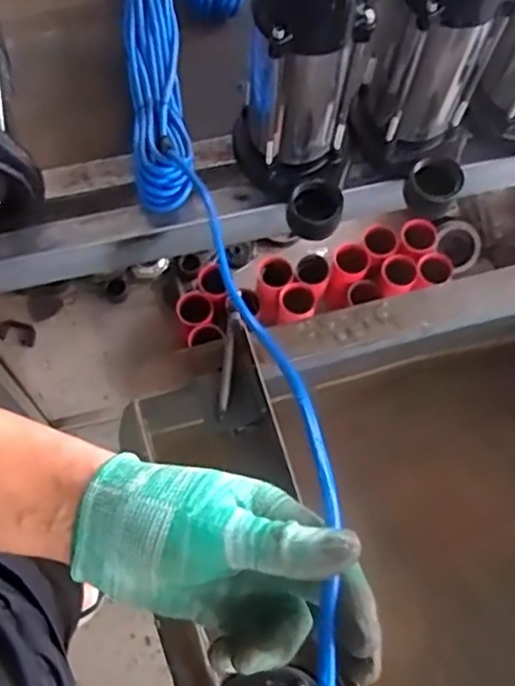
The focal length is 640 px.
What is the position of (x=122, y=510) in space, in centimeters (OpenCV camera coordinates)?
(-6.3, 7.9, 28.9)

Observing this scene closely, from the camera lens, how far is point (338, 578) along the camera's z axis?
274mm

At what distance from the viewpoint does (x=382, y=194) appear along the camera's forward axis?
2.470 feet

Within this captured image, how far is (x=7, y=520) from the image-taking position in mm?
307

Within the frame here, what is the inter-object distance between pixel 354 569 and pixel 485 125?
1.941 feet

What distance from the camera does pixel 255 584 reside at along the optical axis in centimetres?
30.8

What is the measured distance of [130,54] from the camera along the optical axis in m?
0.75

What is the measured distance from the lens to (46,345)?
151.0 centimetres

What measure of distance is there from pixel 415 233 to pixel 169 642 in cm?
110.4

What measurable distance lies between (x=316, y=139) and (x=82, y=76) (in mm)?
288

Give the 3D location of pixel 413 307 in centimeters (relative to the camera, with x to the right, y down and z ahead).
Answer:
(15.9, -3.0, 68.5)

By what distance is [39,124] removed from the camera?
2.498 ft

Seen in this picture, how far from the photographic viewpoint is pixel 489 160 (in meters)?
0.76

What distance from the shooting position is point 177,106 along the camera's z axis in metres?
0.72

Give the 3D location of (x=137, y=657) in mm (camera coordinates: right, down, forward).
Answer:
(-245, 643, 1212)

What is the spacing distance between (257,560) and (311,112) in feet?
1.71

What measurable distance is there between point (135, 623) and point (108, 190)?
909mm

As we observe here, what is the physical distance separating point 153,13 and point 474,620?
2.612ft
